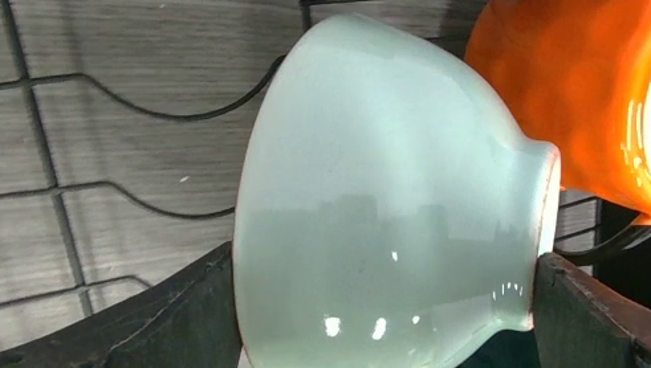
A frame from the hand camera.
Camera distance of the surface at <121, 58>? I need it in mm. 214 millimeters
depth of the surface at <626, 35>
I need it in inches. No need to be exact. 6 inches
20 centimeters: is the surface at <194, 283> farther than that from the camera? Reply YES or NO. NO
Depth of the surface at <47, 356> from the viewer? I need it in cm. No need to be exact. 8 centimeters
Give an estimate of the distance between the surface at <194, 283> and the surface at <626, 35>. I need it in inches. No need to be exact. 5 inches
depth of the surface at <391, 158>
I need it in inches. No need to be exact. 5 inches
